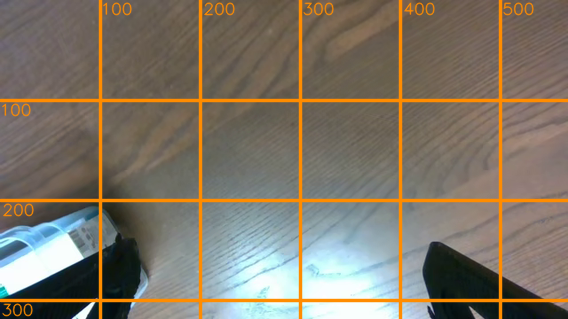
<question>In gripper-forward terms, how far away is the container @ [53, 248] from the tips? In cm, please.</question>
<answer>12.2 cm</answer>
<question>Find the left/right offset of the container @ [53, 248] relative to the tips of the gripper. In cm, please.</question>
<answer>20.2 cm left</answer>
